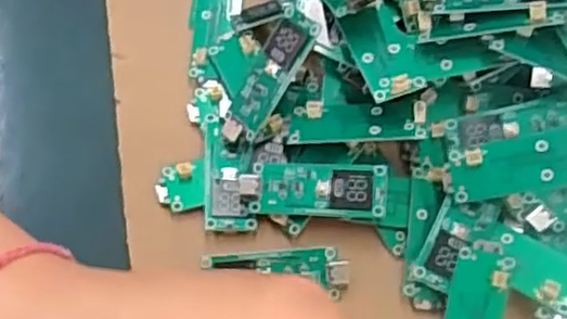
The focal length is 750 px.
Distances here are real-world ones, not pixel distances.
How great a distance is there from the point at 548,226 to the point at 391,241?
0.177 feet

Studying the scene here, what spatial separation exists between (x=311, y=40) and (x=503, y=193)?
8.5 cm

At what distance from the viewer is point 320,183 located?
0.870 ft

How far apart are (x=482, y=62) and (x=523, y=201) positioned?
0.050 meters

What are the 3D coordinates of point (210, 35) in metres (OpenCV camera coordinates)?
(-0.029, -0.049, 0.306)

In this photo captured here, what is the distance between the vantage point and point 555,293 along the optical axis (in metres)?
0.242

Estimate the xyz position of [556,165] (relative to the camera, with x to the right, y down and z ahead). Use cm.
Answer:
(9.1, 0.2, 25.0)

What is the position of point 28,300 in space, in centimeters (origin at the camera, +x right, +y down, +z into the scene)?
(-6.4, 3.5, 18.5)

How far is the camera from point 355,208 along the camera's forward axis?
0.854 ft

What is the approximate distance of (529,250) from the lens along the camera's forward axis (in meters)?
0.254

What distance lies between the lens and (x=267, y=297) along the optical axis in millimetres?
171

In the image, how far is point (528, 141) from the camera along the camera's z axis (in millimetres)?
254

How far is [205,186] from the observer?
0.902 feet

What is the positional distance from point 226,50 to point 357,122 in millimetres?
64

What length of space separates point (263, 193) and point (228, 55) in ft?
0.203

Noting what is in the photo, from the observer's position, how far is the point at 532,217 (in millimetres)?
259

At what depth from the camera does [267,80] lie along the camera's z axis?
0.898ft
